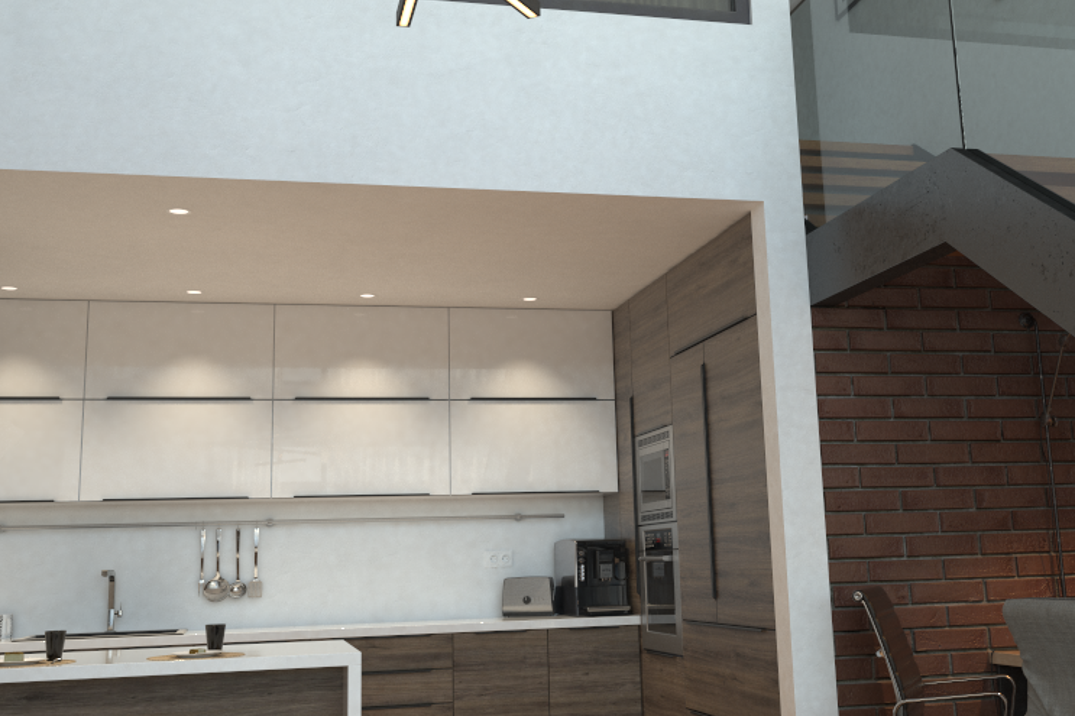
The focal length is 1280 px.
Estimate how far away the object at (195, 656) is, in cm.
411.6
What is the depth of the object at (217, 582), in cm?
627.4
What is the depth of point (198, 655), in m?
4.071
